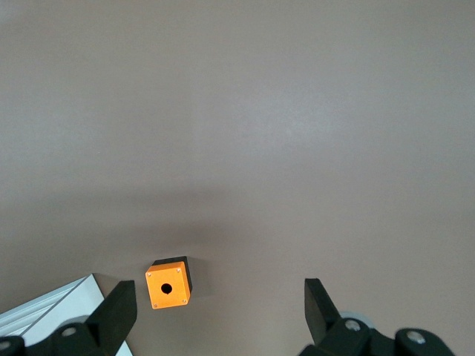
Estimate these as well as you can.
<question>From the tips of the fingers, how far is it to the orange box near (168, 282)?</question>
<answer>The gap is 44.5 centimeters.</answer>
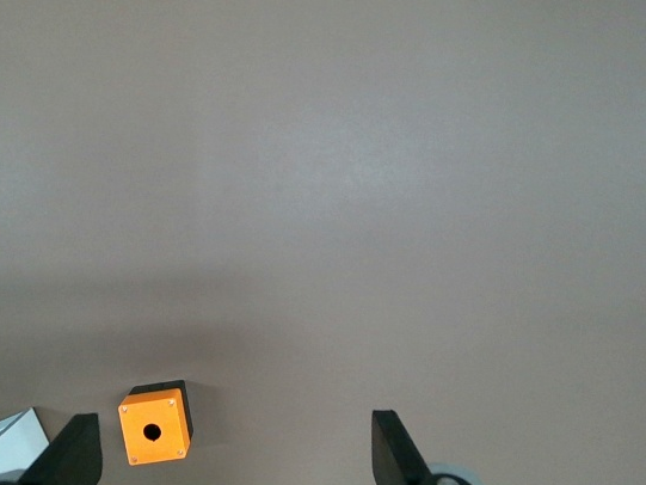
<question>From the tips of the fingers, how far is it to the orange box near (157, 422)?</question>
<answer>The gap is 44.7 centimeters.</answer>
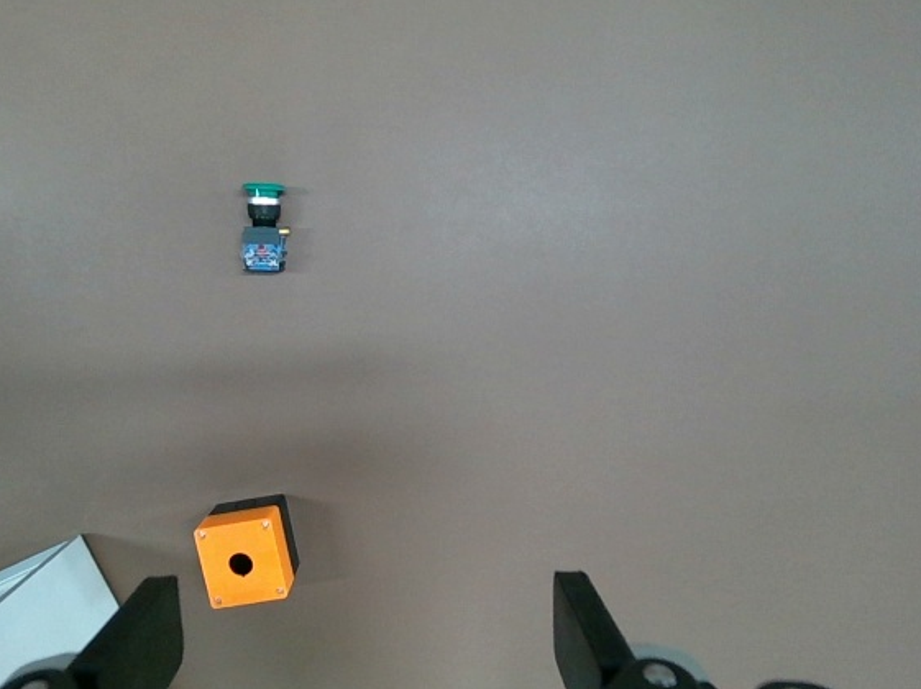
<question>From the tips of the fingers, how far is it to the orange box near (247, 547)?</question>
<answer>The gap is 44.6 centimeters.</answer>
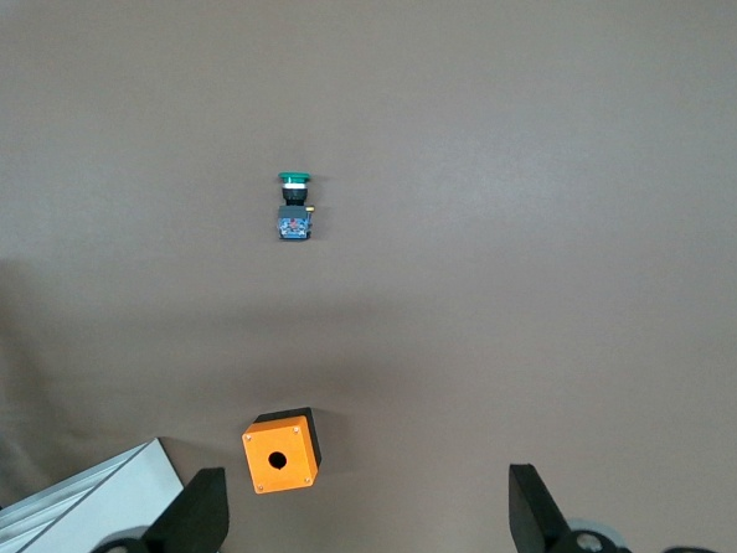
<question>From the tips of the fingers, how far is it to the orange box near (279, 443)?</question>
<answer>The gap is 44.5 centimeters.</answer>
